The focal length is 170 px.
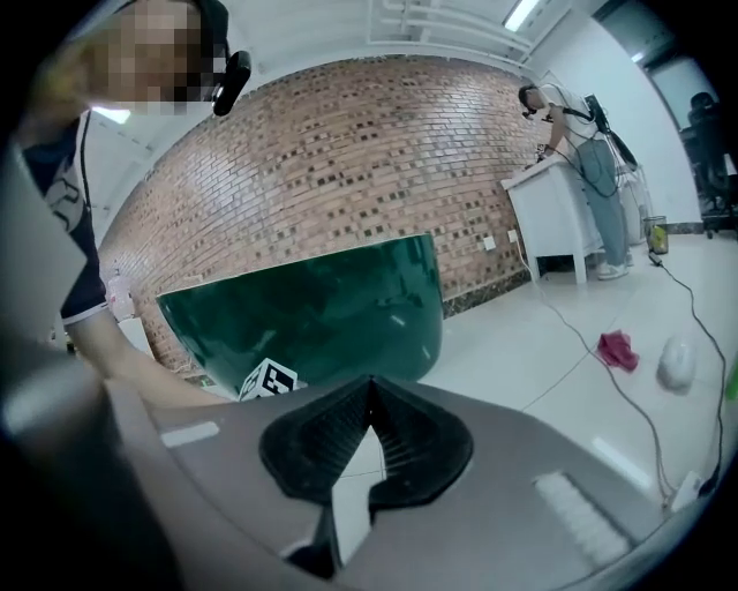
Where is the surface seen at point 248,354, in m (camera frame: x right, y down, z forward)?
(-0.372, 0.190, 0.437)

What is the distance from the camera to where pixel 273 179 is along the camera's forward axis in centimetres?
96.5

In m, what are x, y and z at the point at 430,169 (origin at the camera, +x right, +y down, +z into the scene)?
(0.383, -0.823, 1.009)

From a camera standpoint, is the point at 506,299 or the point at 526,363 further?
the point at 506,299

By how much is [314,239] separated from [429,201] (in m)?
0.778

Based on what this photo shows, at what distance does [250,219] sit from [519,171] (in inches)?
79.70

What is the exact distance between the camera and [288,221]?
1.007m

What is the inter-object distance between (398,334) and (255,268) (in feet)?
3.393

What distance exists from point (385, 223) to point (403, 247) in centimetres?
60.1

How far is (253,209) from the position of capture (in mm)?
981

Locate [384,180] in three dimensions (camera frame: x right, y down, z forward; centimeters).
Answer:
(6.8, -70.5, 100.7)

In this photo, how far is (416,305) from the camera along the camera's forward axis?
562 mm

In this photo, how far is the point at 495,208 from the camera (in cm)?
105.7

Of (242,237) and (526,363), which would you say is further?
(242,237)

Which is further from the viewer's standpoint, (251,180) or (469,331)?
(251,180)

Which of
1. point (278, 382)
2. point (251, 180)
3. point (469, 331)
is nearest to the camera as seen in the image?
point (278, 382)

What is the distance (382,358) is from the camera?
21.53 inches

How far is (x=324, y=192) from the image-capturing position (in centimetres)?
99.7

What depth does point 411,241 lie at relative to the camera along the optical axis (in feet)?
1.726

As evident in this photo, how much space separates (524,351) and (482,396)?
0.889 feet

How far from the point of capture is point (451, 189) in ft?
3.382

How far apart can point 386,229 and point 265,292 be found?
2.691 feet

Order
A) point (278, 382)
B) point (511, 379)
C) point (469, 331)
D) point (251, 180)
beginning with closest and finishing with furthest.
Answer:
point (278, 382), point (511, 379), point (469, 331), point (251, 180)
